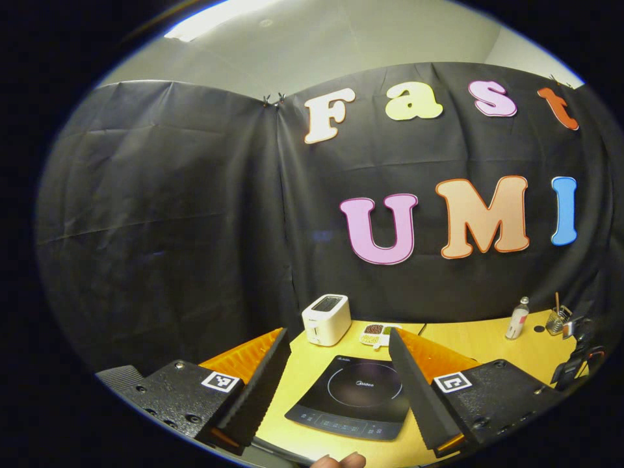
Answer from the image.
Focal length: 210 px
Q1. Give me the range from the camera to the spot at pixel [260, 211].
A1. 92.2 cm

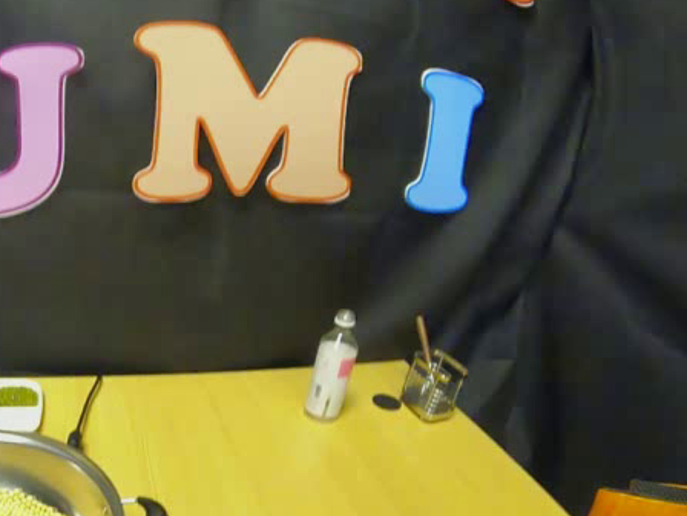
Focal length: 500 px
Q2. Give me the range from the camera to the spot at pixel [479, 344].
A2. 110.6 cm

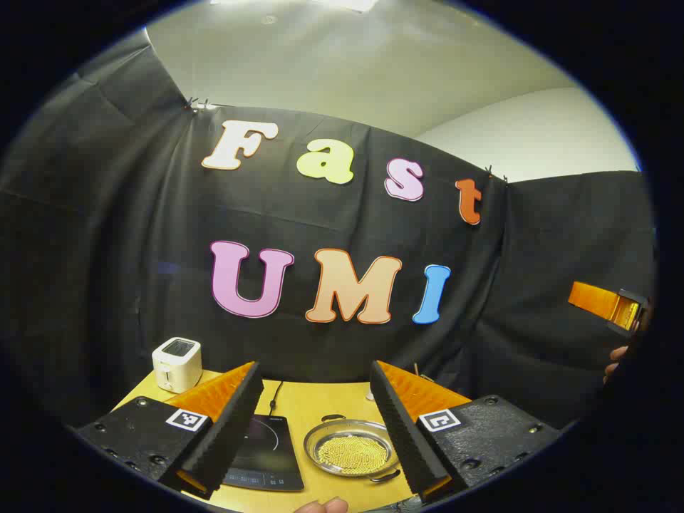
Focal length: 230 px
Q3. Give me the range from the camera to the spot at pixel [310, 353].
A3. 77.5 cm

